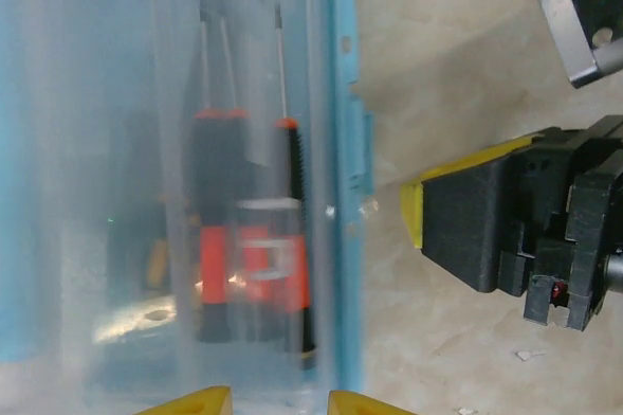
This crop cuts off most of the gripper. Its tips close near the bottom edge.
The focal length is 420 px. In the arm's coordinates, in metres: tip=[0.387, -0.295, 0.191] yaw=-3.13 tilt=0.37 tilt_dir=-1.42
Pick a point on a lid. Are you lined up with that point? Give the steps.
Lid: pixel (158, 212)
Going straight down, the gripper lands at: (295, 291)
Gap right in the picture ≈ -0.088 m
Gap up in the picture ≈ 0.048 m
Picture right, in the arm's axes = (cos(yaw), sin(yaw)) = (cos(-3.13), sin(-3.13)) = (-1.000, -0.012)
Picture up, in the arm's axes = (-sin(yaw), cos(yaw)) = (0.012, -1.000)
Move = gap right × picture right + gap up × picture up = -0.088 × (-1.000, -0.012) + 0.048 × (0.012, -1.000) = (0.089, -0.047) m
New position = tip + move = (0.387, -0.295) + (0.089, -0.047) = (0.476, -0.342) m
Length of the move = √(0.089² + (-0.047)²) = 0.101 m
Lined up (within 0.02 m)? 0.101 ≥ 0.02, so no
